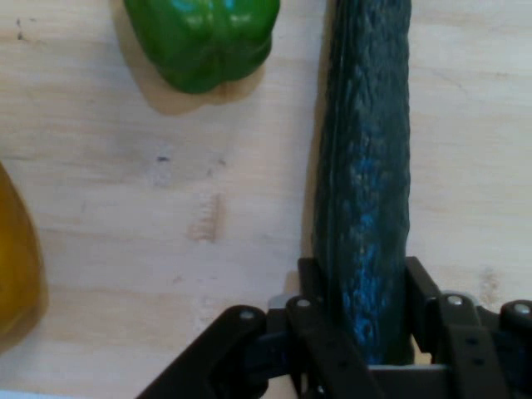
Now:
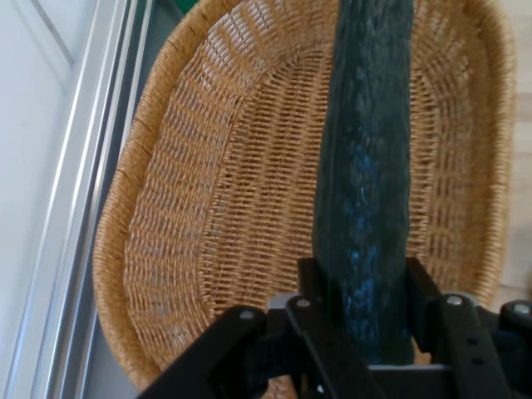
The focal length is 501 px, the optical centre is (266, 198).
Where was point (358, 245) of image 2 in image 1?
moved
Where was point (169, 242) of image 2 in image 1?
out of view
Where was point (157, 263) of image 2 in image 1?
out of view
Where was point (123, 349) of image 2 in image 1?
out of view
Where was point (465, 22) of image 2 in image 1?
out of view
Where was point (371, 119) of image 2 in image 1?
moved
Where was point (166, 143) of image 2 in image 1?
out of view
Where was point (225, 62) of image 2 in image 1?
out of view
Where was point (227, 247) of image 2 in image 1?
out of view
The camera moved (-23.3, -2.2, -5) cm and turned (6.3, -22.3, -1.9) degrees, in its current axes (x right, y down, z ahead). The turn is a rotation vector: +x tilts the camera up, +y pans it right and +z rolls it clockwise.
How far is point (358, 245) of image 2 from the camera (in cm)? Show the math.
In image 1: it moved, so can't triangulate
Depth by eye: about 15.4 cm
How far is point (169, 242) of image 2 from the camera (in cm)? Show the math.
In image 1: out of view, so can't triangulate
Depth by eye: about 42.4 cm
